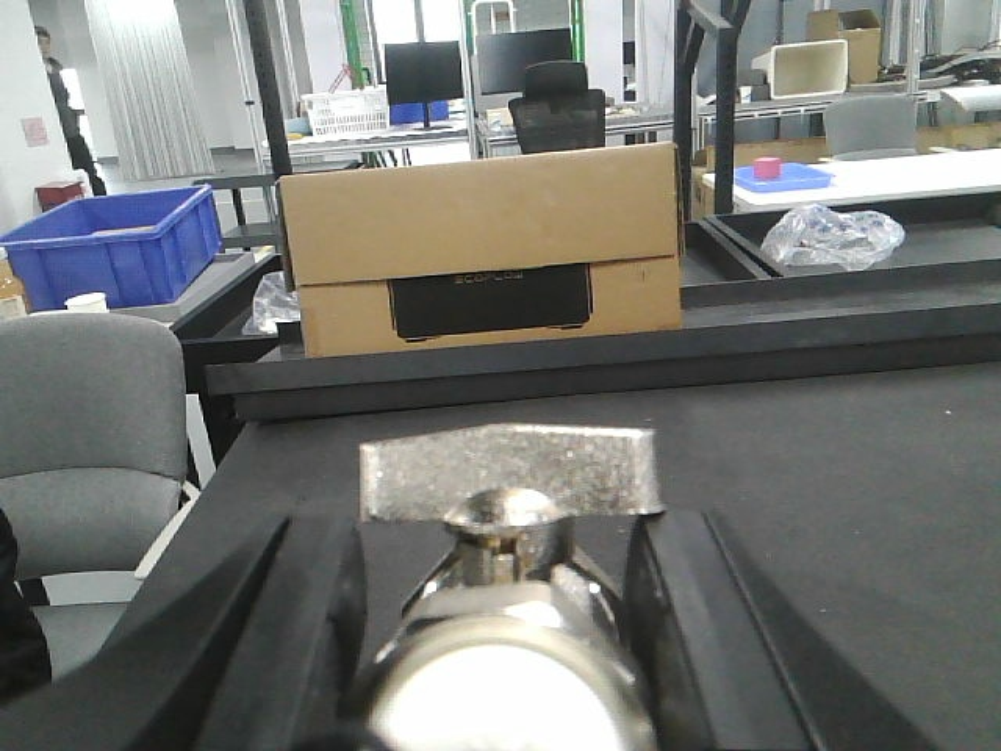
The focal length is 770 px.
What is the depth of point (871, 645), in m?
0.536
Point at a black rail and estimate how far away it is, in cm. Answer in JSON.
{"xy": [626, 351], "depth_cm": 91.1}
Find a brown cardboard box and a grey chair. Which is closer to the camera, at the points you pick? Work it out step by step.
Brown cardboard box: pixel (484, 244), depth ≈ 89.1 cm
Grey chair: pixel (85, 423), depth ≈ 115.3 cm
Compare the depths: 89.1 < 115.3
Closer to the camera: brown cardboard box
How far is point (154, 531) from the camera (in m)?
1.132
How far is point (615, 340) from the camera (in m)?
0.906
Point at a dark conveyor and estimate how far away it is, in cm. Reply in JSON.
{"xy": [843, 471], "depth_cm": 73.8}
